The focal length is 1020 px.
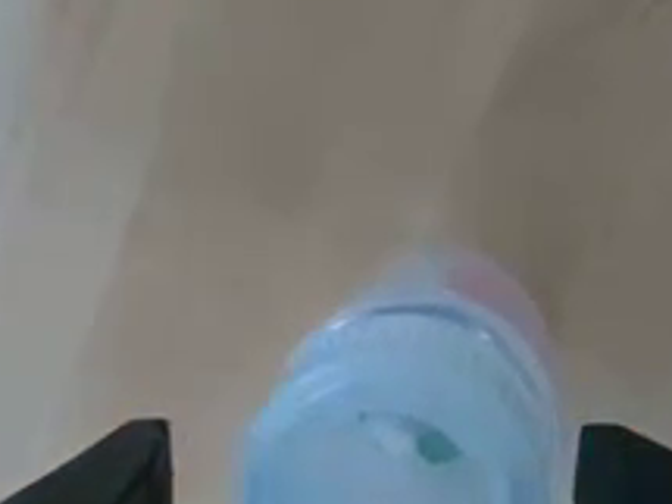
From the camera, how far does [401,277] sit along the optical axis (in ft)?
0.532

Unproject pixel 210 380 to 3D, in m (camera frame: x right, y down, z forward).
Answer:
(-0.021, 0.022, 0.172)

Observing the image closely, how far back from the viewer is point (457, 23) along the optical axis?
0.155m

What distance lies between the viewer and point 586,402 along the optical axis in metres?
0.160

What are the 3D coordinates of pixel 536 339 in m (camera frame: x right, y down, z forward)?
(0.031, 0.014, 0.157)

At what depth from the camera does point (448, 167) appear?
0.520 ft

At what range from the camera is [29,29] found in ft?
0.555

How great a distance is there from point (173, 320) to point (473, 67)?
2.54 inches

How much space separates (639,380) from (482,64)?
0.054m

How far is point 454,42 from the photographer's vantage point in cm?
15.6

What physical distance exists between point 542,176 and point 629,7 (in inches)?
1.07

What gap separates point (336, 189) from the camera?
0.534ft

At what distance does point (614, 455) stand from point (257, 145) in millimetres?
85

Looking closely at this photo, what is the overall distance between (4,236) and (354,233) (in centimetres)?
6.2

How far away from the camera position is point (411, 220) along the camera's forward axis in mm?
161

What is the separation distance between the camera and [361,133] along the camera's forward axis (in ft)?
0.527

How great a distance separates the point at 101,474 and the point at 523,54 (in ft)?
0.313

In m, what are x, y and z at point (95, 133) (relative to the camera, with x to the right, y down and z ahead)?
(-0.040, -0.020, 0.170)
